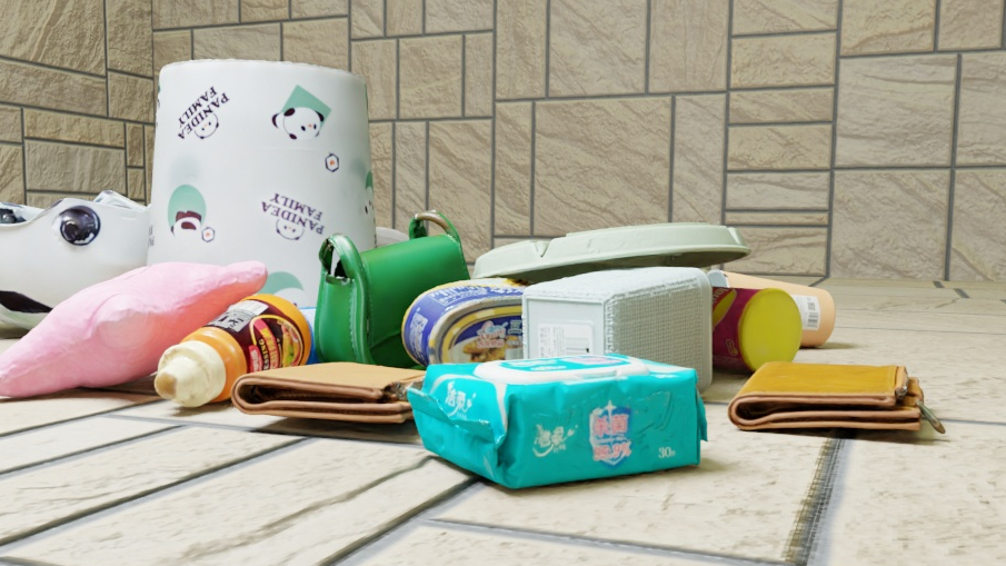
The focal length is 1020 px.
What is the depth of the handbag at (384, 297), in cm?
78.0
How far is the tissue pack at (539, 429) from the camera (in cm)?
50.7
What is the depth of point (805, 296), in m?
0.98
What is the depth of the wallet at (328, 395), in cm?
62.2
